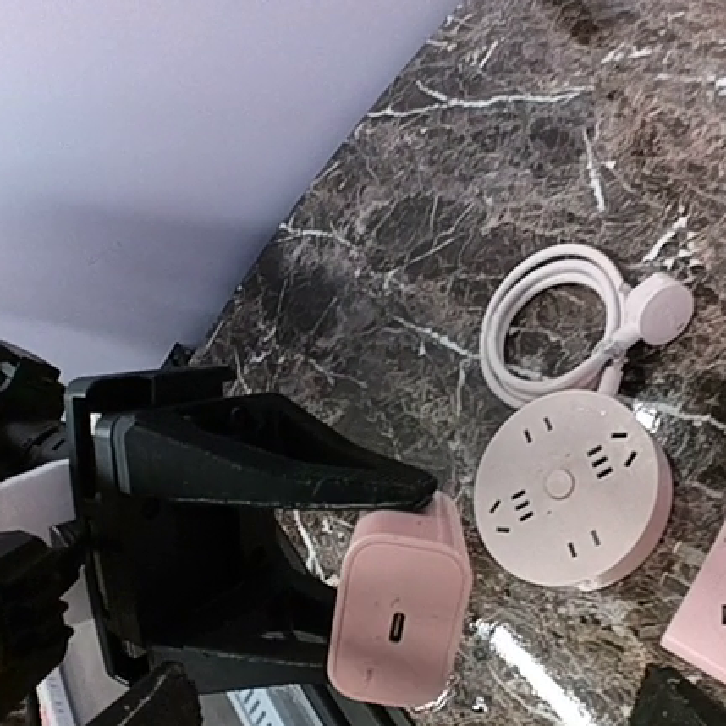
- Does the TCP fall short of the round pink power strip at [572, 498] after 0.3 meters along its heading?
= no
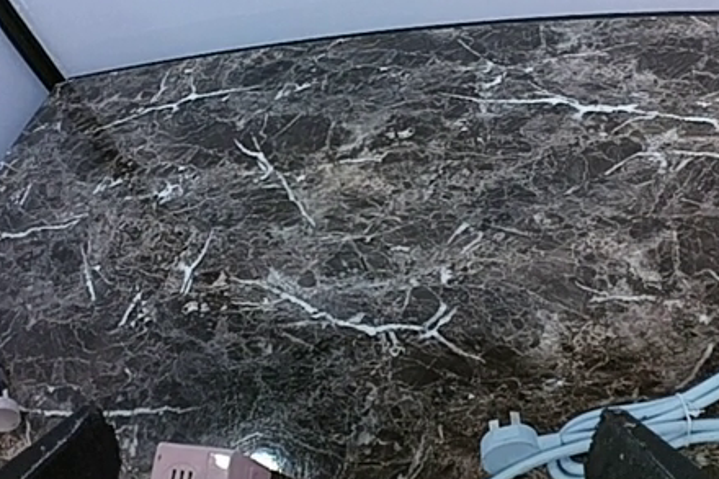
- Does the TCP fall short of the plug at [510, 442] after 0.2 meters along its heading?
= no
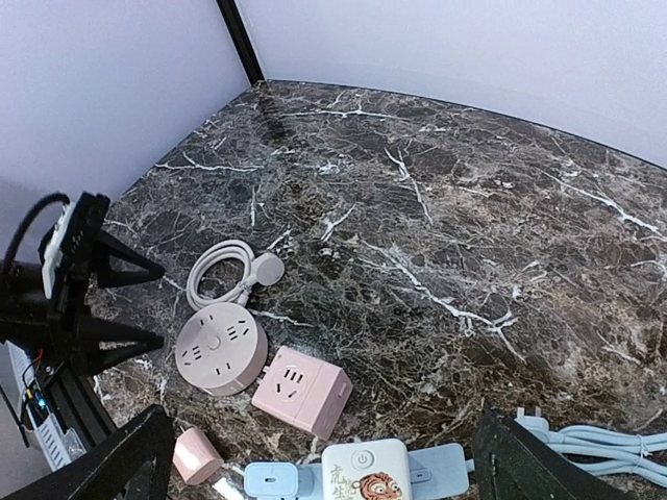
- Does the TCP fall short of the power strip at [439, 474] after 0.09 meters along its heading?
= no
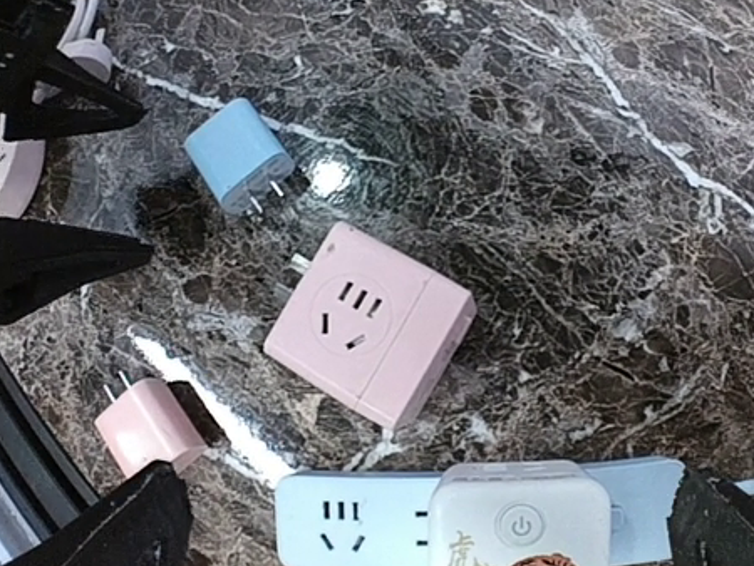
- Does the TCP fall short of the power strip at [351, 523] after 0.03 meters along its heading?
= yes
